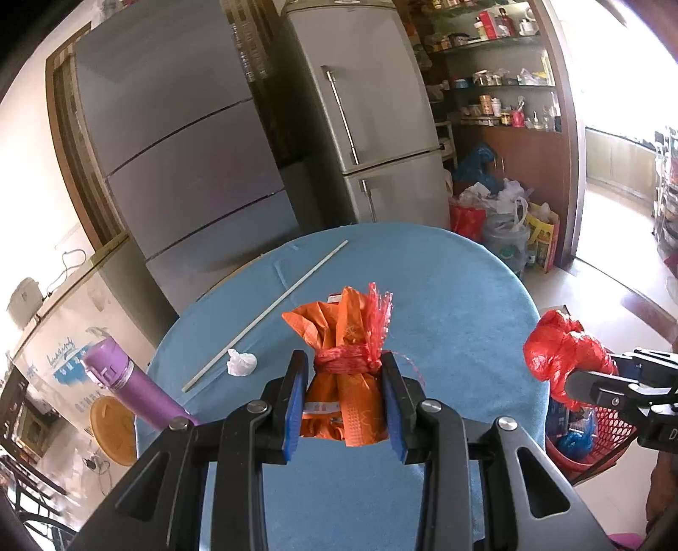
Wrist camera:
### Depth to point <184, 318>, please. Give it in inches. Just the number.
26

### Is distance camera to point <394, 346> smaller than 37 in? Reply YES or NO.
YES

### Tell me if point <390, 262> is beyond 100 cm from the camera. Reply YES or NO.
NO

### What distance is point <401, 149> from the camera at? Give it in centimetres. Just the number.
95

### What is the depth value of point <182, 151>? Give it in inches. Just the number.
25

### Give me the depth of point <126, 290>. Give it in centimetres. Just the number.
83

